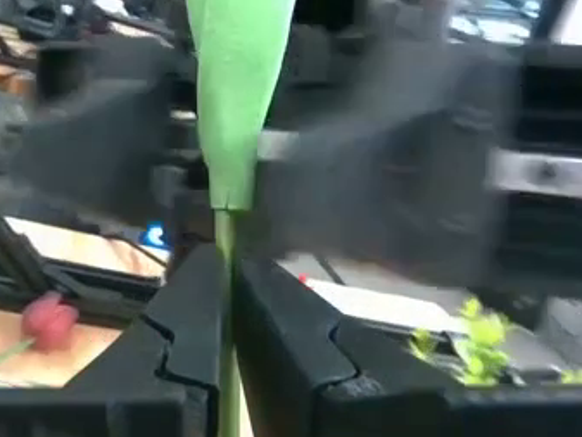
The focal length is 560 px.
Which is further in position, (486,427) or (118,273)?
(118,273)

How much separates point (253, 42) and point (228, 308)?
47 mm

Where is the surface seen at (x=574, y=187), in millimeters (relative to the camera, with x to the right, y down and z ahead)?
(64, -8, 144)

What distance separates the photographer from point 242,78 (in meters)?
0.101

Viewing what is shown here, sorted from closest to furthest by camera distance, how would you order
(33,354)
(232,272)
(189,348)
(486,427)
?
(486,427) → (189,348) → (232,272) → (33,354)

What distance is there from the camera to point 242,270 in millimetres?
93

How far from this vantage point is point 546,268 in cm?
14.3

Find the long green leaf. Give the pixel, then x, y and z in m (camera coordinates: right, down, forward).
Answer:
(230, 28), at (-0.011, -0.034, 0.098)

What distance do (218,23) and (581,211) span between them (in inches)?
3.84

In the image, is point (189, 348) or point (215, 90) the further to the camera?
point (215, 90)

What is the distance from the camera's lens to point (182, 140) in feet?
0.453

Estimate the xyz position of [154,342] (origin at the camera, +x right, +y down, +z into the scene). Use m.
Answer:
(-0.016, 0.015, 0.067)

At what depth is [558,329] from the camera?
3394 mm

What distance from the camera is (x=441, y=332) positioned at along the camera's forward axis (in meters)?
0.714

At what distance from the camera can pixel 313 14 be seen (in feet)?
0.574

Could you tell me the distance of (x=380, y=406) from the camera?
0.160 feet

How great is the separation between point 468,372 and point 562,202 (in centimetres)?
19.5
